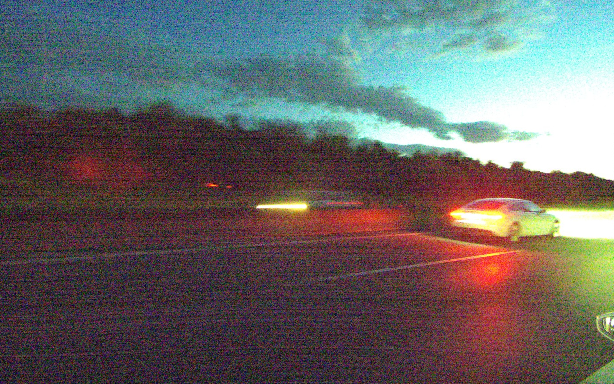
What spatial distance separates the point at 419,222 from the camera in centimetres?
883

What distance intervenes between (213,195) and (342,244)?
2626cm

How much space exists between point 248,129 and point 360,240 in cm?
3904

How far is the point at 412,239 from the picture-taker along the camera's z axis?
9944 millimetres

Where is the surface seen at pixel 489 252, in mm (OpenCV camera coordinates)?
(4770, 1470, 8325)

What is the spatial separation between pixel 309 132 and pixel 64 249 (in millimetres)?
48106

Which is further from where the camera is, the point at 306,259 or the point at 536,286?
the point at 306,259

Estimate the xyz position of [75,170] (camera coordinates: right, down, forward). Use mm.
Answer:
(-21184, -2090, 28536)

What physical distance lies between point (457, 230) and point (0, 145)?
36.0 m

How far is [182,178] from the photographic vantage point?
1338 inches

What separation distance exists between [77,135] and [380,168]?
36281mm

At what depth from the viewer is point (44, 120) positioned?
1315 inches

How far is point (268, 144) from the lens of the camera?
152 feet

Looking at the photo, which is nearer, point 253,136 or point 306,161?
point 306,161

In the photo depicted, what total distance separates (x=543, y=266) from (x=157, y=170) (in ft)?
109

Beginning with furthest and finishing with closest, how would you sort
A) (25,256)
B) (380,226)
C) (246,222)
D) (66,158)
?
(66,158) > (380,226) > (246,222) > (25,256)

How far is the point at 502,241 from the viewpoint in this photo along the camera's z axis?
10.3 m

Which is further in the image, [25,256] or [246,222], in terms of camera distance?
[246,222]

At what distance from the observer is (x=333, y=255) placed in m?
7.45

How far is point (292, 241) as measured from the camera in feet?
30.2

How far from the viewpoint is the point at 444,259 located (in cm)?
725

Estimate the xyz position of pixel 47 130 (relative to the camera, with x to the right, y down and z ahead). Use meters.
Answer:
(-24.41, -5.76, 29.38)

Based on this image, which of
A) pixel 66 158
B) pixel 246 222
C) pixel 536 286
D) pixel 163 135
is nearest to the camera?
pixel 536 286
